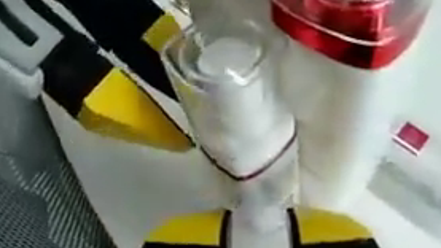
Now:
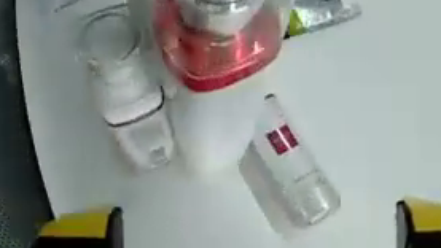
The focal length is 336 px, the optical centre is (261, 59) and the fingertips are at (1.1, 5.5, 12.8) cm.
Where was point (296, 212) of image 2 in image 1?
out of view
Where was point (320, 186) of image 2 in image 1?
out of view
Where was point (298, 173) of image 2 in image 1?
out of view
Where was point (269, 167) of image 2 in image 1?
[407, 172]
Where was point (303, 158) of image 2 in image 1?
[440, 150]
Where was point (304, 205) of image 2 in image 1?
out of view
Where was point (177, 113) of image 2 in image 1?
[323, 129]
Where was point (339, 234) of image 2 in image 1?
out of view
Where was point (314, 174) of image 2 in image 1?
out of view
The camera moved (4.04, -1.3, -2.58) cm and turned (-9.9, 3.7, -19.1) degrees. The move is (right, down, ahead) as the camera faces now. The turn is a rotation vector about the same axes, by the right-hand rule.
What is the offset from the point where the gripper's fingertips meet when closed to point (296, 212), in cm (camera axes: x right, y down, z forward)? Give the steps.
In image 1: out of view, so can't triangulate
Depth by eye ~ 17.7 cm
Right of the camera ~ 2.0 cm
Down from the camera ~ 8.7 cm
From the fingertips = (right, down, depth) - fingertips = (2.0, 8.7, 17.7) - (1.1, 5.5, 12.8) = (0.9, 3.2, 4.9) cm
Would the fingertips close on that exact spot? no
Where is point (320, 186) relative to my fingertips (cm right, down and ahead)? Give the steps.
In image 1: out of view, so can't triangulate
Depth by eye ~ 18.1 cm
Right of the camera ~ 3.4 cm
Down from the camera ~ 7.3 cm
From the fingertips = (right, down, depth) - fingertips = (3.4, 7.3, 18.1) - (1.1, 5.5, 12.8) = (2.3, 1.8, 5.3) cm
Would the fingertips close on that exact spot? no
